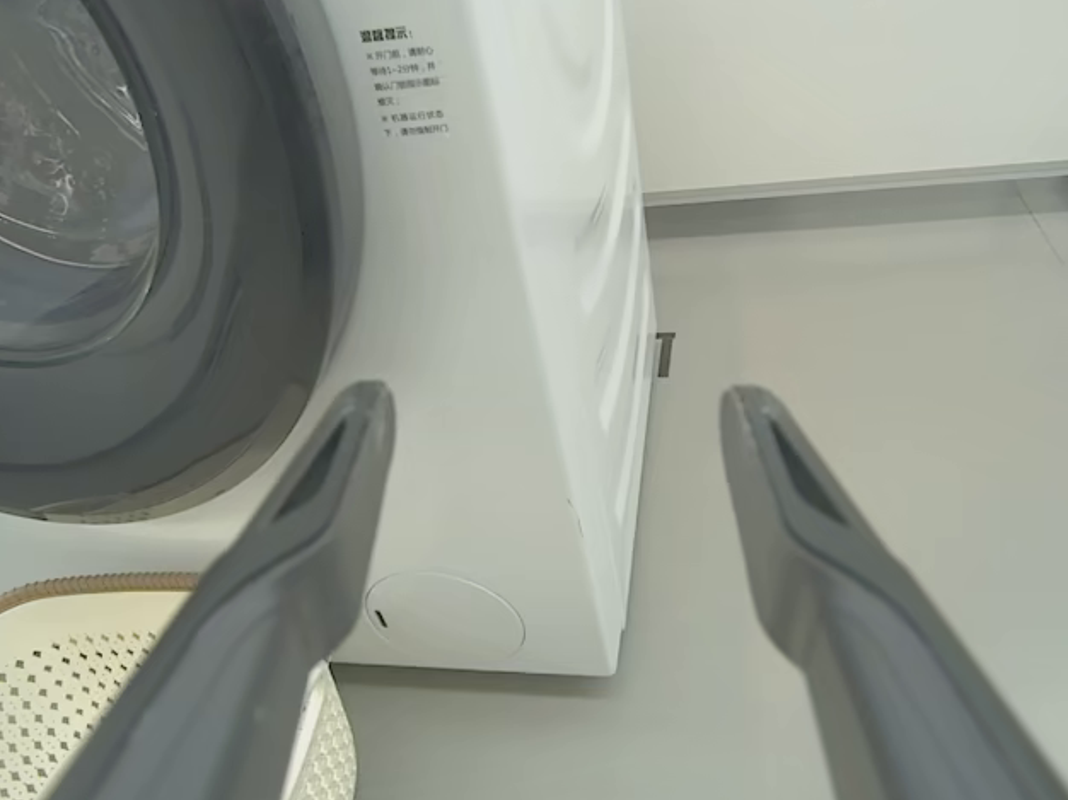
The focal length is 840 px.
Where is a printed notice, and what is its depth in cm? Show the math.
Position in the image: (400, 62)
Edges: (395, 26), (413, 137)
Apparent size = √((413 − 395)² + (137 − 26)²) = 112 px
Real size ≈ 4.4 cm
Distance = focal length × real size ÷ apparent size = 840 × 4.4 ÷ 112 = 33.0 cm
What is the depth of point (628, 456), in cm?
64.8
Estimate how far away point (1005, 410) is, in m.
0.73
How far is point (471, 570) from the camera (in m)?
0.50
